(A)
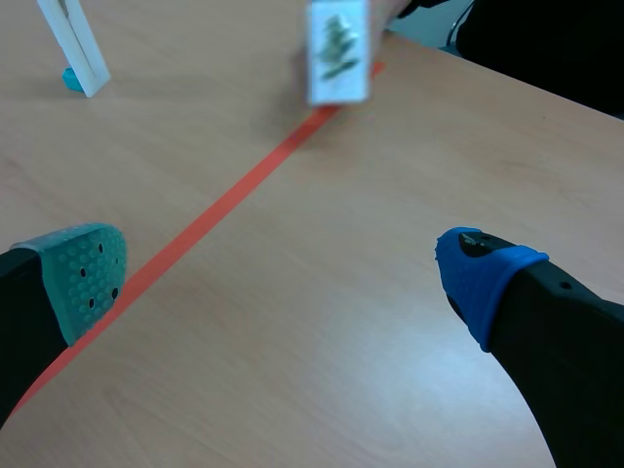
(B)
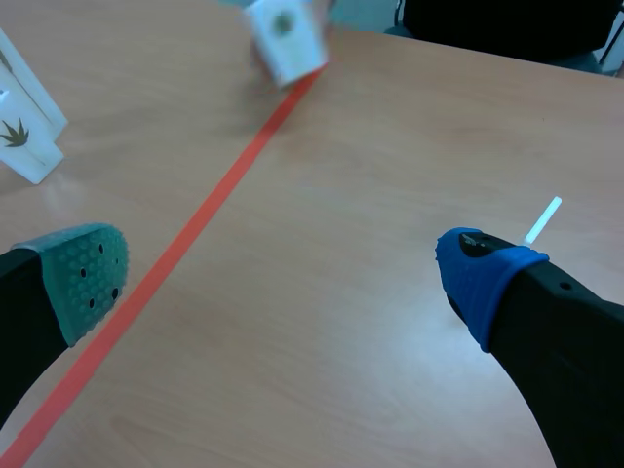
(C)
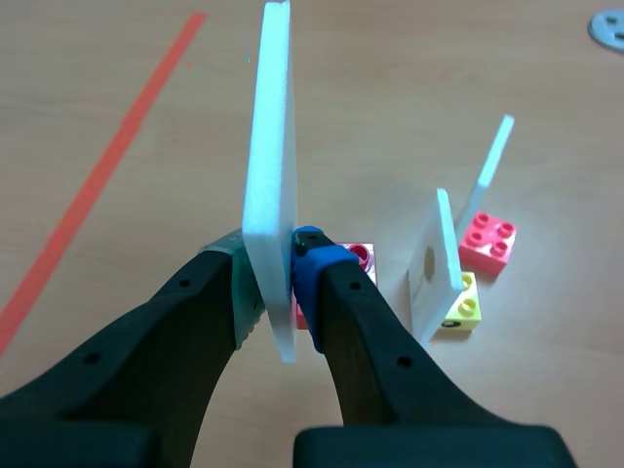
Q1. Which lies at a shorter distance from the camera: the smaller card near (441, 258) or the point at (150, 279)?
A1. smaller card near (441, 258)

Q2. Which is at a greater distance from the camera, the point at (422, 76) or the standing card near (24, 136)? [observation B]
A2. point at (422, 76)

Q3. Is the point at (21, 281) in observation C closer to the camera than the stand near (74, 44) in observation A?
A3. Yes.

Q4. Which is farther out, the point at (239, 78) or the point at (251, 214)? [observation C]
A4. point at (239, 78)

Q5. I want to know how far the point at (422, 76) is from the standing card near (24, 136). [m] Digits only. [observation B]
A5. 0.502

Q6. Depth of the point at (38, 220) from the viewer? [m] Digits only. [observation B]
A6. 0.414

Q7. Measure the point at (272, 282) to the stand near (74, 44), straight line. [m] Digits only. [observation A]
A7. 0.362

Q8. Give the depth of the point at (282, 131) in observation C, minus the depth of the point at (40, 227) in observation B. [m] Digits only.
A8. -0.319

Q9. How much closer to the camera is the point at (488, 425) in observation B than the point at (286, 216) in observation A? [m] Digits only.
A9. 0.102

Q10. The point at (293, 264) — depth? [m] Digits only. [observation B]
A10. 0.374

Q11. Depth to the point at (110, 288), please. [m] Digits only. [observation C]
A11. 0.276

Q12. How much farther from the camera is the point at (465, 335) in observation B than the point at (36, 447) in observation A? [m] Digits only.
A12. 0.068

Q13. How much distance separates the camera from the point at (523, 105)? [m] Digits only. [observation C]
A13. 0.355

